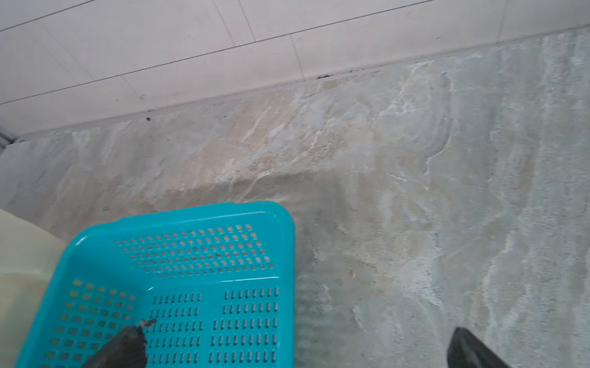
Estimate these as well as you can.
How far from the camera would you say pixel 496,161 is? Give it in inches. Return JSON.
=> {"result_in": 13.7}
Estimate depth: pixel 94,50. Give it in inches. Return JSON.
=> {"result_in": 19.4}
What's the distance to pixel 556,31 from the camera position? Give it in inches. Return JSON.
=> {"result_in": 16.5}
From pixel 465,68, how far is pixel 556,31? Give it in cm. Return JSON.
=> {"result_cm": 13.9}
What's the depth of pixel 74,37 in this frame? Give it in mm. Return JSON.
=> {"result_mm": 475}
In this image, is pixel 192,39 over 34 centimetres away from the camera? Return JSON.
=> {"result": true}
